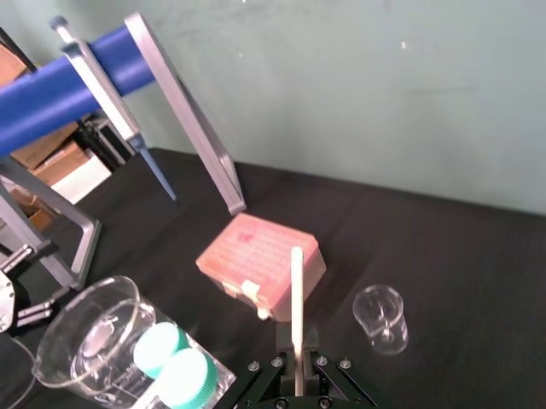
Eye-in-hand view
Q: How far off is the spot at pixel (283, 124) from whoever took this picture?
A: The spot at pixel (283, 124) lies at roughly 909 millimetres from the camera.
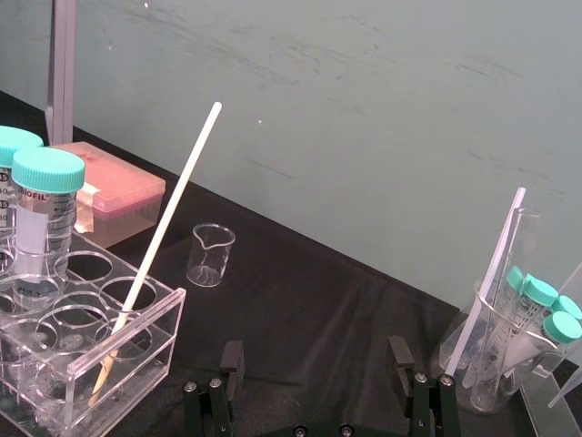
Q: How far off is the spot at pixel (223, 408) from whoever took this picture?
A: The spot at pixel (223, 408) lies at roughly 142 millimetres from the camera.
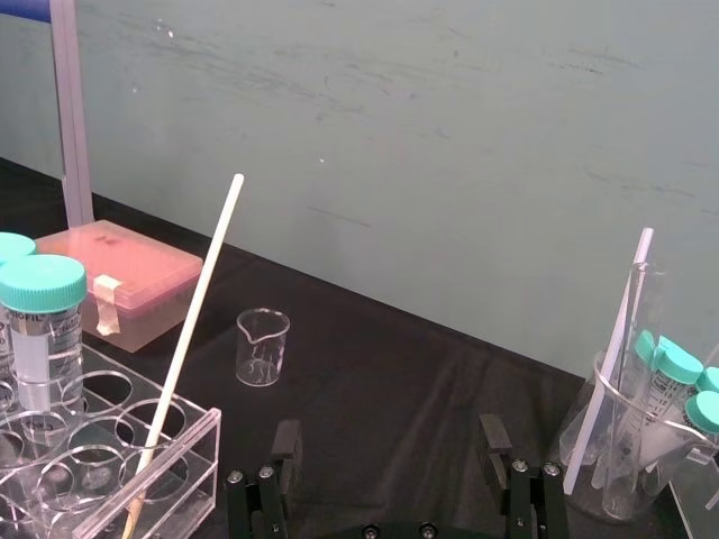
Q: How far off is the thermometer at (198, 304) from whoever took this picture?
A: The thermometer at (198, 304) lies at roughly 223 millimetres from the camera.
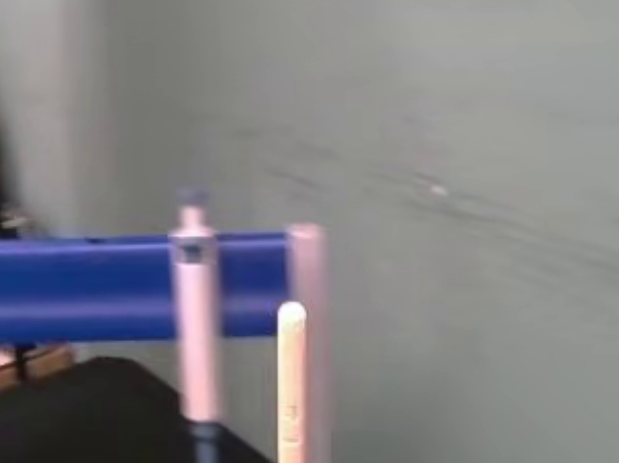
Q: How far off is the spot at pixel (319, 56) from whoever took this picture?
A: The spot at pixel (319, 56) lies at roughly 970 millimetres from the camera.
